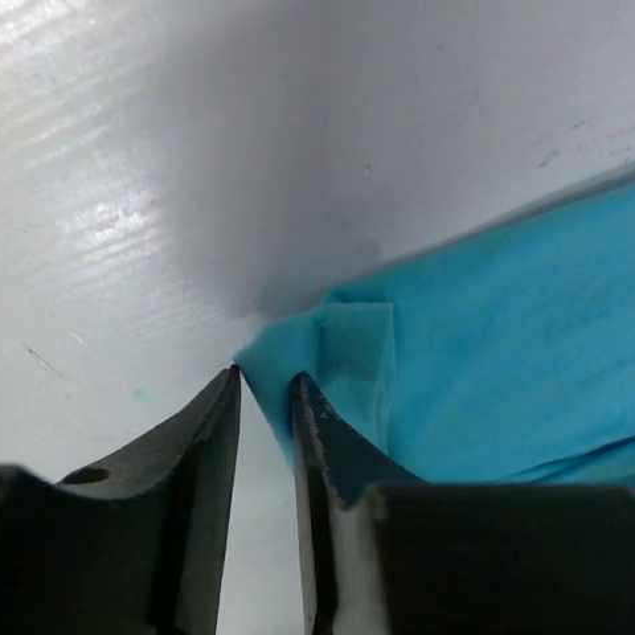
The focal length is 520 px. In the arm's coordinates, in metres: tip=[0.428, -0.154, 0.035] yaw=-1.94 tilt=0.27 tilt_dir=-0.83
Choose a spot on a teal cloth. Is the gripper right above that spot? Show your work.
Teal cloth: pixel (536, 351)
Spot straight below the gripper: (265, 382)
Gap right in the picture ≈ 0.097 m
Gap up in the picture ≈ -0.014 m (measured parallel to the ground, though from here the point appears above the landing spot)
Picture right, in the arm's axes = (cos(yaw), sin(yaw)) = (cos(-1.94), sin(-1.94)) = (-0.361, -0.933)
Picture up, in the arm's axes = (-sin(yaw), cos(yaw)) = (0.933, -0.361)
Move = gap right × picture right + gap up × picture up = 0.097 × (-0.361, -0.933) + (-0.014) × (0.933, -0.361) = (-0.048, -0.085) m
New position = tip + move = (0.428, -0.154) + (-0.048, -0.085) = (0.380, -0.239) m
Distance to move = √((-0.048)² + (-0.085)²) = 0.098 m
Lined up (within 0.02 m)? 0.098 ≥ 0.02, so no
